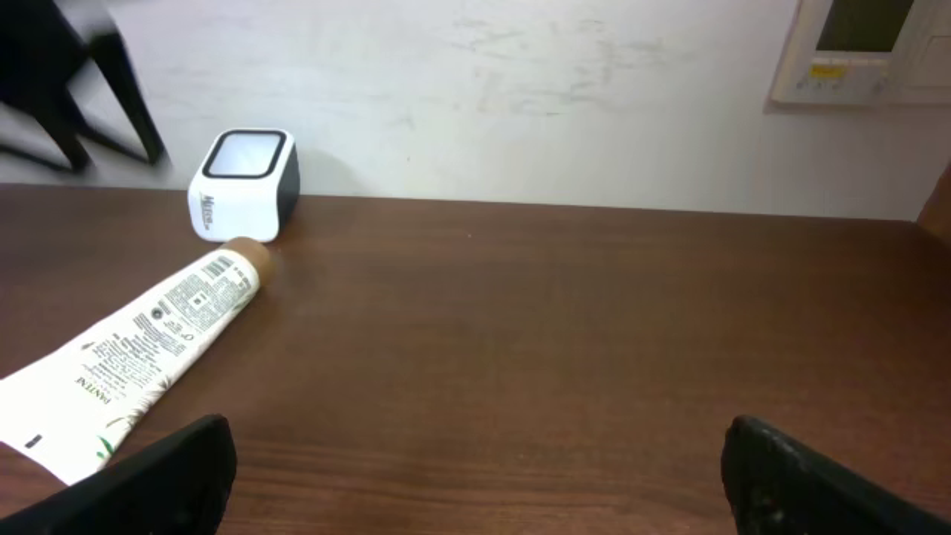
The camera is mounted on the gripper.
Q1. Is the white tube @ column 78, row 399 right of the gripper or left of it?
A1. left

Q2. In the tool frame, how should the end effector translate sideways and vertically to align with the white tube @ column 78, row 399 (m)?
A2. left by 0.23 m, down by 0.11 m

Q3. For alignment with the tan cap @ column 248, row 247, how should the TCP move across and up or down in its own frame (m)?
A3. left by 0.19 m, down by 0.08 m

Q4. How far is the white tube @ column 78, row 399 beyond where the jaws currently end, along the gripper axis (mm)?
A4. about 143 mm

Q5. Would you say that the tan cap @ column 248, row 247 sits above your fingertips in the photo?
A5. yes

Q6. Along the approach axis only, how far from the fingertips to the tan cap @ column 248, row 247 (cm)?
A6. about 30 cm

